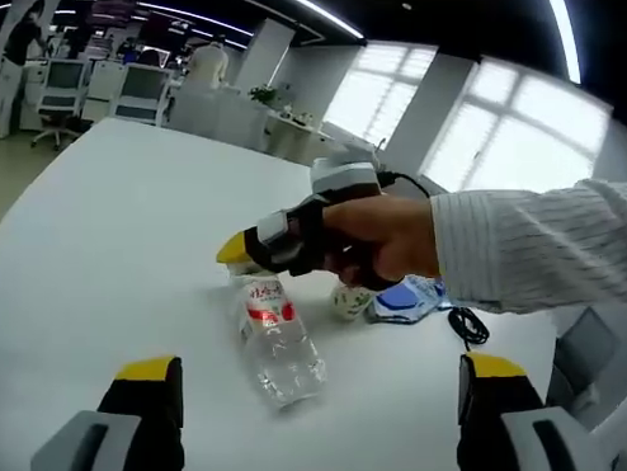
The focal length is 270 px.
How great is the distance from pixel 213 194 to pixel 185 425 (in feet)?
1.472

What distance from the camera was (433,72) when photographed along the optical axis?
277.8 cm

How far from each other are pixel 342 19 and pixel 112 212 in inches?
185.36

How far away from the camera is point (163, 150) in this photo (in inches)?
23.89

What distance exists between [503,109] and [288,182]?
8.787 feet

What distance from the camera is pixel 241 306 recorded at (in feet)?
0.800

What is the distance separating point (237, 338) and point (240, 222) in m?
0.257

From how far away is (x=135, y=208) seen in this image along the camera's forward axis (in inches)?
14.08

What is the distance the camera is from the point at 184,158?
0.627m

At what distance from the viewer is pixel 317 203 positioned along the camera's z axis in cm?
23.0

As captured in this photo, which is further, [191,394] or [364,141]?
[364,141]

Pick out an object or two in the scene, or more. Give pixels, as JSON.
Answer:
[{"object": "white table", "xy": [85, 232]}]

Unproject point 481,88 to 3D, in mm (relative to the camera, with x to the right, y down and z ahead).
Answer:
(1890, -1694, 2258)

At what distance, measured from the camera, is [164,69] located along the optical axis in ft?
5.252

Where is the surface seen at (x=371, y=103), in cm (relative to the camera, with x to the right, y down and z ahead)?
(87.5, -203.8, 370.8)

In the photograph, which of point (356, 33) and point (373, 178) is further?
point (356, 33)

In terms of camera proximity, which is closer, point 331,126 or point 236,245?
point 236,245

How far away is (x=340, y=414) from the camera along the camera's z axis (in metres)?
0.227
